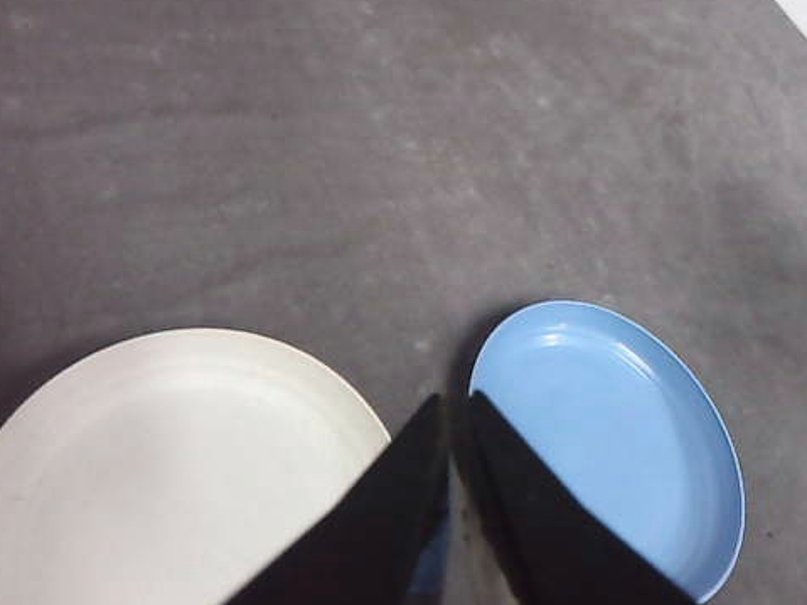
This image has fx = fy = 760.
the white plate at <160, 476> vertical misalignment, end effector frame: 17.4 cm down
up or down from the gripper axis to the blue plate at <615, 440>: down
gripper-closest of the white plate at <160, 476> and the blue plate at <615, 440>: the white plate
